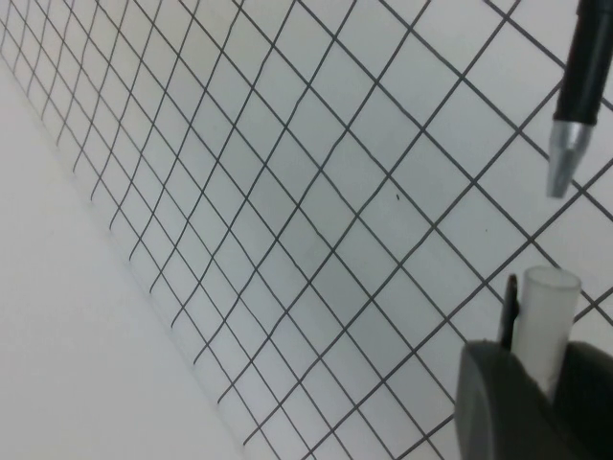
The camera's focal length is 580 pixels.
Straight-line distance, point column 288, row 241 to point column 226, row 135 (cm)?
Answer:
About 11.3 cm.
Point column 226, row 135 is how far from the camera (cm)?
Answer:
About 51.9 cm.
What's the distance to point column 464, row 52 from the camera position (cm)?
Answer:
About 35.6 cm.
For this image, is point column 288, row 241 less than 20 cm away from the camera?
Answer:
Nope.
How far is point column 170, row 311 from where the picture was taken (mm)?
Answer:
About 628 mm.
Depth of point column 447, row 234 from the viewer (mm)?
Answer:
About 386 mm.
